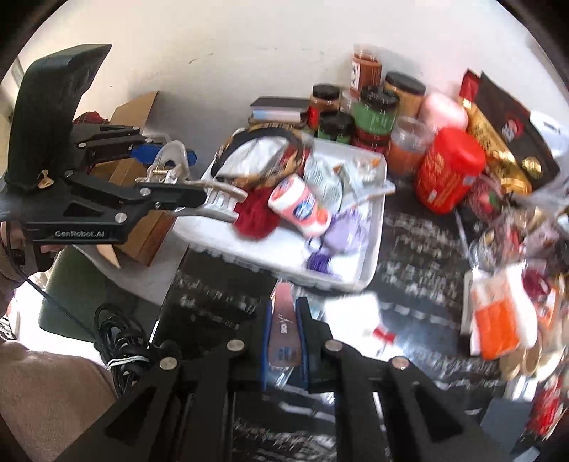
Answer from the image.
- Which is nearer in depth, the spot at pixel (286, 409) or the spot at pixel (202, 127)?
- The spot at pixel (286, 409).
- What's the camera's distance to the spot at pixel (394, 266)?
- 0.316 meters.
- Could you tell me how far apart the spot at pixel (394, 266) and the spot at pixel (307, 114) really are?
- 0.374 meters.
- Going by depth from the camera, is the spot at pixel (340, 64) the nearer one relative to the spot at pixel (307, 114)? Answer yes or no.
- Yes.
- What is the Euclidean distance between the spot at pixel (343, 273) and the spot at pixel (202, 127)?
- 0.641 meters.
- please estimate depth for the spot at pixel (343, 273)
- 0.315 meters.
